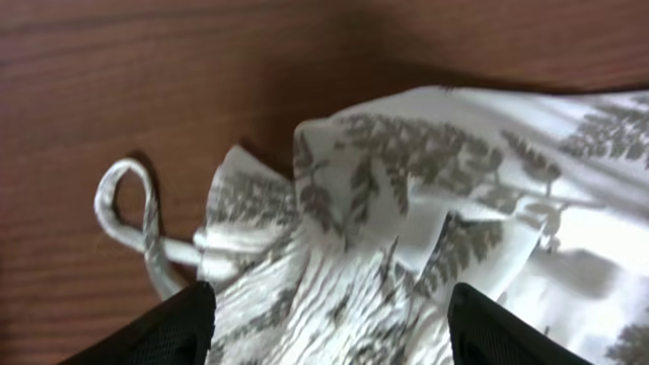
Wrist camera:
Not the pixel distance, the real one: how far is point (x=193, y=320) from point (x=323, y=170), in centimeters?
~7.1 cm

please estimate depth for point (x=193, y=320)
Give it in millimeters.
I'd estimate 85 mm.

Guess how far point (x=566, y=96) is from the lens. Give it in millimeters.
I'd estimate 170 mm.

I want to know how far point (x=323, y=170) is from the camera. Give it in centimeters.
Roughly 13.3 cm from the viewpoint.

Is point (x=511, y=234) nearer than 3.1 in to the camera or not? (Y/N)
N

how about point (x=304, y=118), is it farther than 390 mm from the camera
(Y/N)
N

